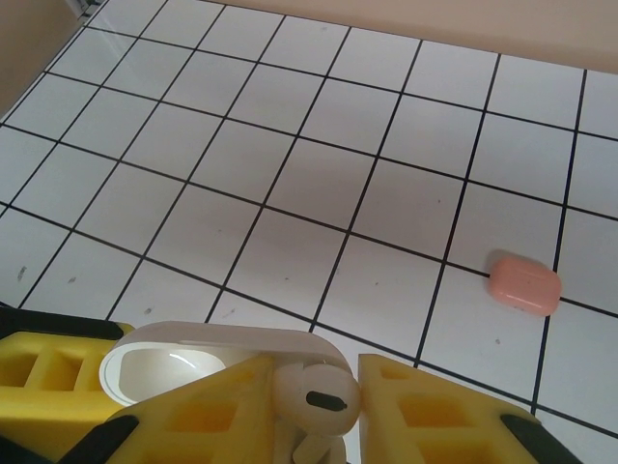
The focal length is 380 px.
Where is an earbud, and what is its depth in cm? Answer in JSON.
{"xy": [316, 396], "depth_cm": 8.0}
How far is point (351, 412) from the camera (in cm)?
8.0
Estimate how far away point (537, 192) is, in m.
0.397
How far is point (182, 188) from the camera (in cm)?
44.4
